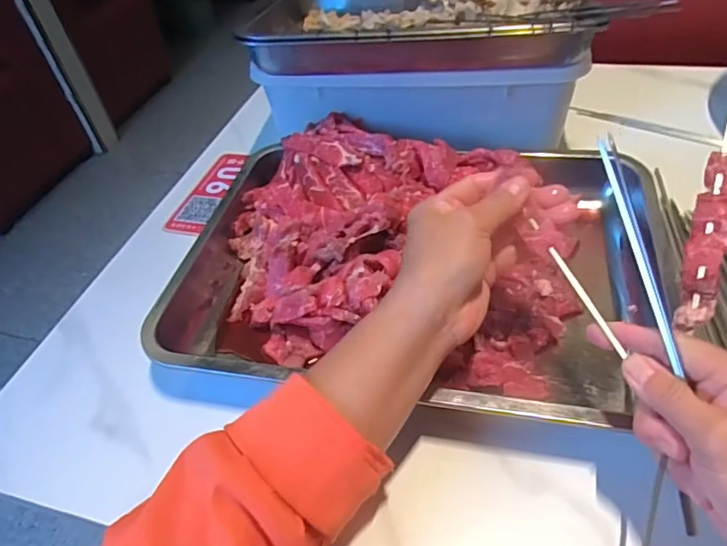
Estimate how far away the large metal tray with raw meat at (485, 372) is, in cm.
46.3
